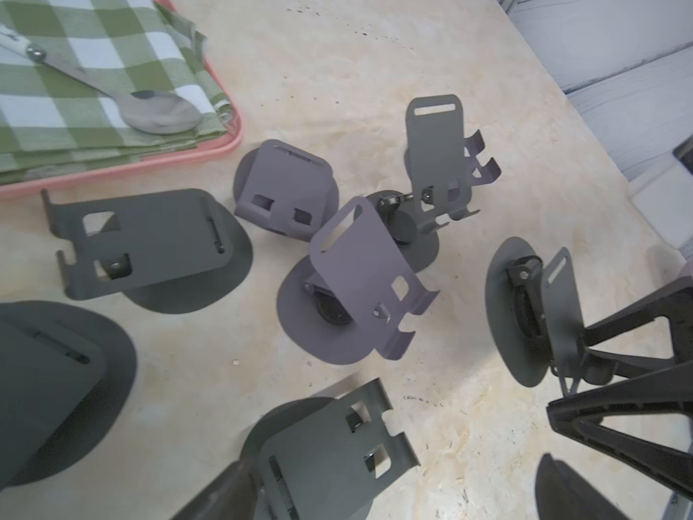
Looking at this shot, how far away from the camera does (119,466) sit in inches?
6.71

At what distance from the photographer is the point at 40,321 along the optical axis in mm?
177

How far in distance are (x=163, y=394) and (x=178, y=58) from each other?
0.233 meters

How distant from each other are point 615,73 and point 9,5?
753mm

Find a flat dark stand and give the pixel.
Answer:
(145,242)

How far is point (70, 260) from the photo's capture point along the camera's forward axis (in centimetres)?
20.9

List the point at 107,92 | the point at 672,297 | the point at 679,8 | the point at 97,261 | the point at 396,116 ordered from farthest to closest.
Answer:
the point at 679,8 > the point at 396,116 > the point at 107,92 > the point at 97,261 > the point at 672,297

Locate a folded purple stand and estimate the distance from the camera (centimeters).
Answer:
[284, 192], 25.6 centimeters

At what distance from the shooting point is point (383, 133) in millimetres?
354

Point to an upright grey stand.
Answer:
(435, 152)

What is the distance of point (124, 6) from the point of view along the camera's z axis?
0.935 ft

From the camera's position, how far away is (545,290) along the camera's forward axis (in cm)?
15.7

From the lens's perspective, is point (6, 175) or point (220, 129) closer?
point (6, 175)

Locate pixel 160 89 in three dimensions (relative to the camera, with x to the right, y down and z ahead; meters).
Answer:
(-0.131, -0.113, 0.264)

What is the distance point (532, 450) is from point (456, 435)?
0.076 meters

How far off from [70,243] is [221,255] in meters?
0.081

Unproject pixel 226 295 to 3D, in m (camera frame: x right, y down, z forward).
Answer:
(-0.077, 0.024, 0.226)

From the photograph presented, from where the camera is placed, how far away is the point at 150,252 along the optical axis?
8.12 inches

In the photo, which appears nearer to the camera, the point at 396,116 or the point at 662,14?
the point at 396,116

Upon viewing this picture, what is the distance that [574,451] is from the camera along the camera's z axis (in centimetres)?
25.1
